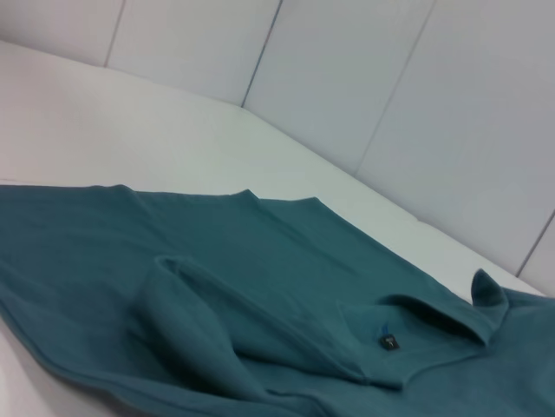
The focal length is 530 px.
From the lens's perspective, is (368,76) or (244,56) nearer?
(368,76)

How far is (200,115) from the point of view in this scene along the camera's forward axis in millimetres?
1076

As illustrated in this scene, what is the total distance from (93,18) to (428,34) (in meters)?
0.66

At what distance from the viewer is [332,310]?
47.3 cm

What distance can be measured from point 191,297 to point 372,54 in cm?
90.2

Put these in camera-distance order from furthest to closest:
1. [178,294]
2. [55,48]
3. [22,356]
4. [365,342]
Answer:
[55,48] > [365,342] > [178,294] > [22,356]

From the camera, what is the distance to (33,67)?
867 millimetres

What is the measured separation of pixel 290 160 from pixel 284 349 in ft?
2.25

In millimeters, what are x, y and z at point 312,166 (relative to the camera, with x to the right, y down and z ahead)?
(81, -92, 1057)

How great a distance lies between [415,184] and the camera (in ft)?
3.47

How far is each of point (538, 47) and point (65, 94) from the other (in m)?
0.78

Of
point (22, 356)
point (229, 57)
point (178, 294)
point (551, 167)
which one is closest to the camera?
point (22, 356)

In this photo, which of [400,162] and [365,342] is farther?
[400,162]

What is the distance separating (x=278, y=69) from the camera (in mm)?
1315

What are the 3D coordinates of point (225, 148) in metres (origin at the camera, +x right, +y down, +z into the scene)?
(-0.079, -0.110, 0.902)

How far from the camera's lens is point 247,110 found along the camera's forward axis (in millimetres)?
1374

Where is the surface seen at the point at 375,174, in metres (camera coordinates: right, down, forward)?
(0.221, -0.081, 1.124)

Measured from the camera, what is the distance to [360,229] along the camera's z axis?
77.6 cm

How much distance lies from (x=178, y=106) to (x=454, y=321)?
719mm

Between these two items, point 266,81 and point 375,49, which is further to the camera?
point 266,81

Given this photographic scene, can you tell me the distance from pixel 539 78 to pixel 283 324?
2.461ft

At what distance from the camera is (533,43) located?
3.031 ft

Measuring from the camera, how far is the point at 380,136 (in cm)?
112.0
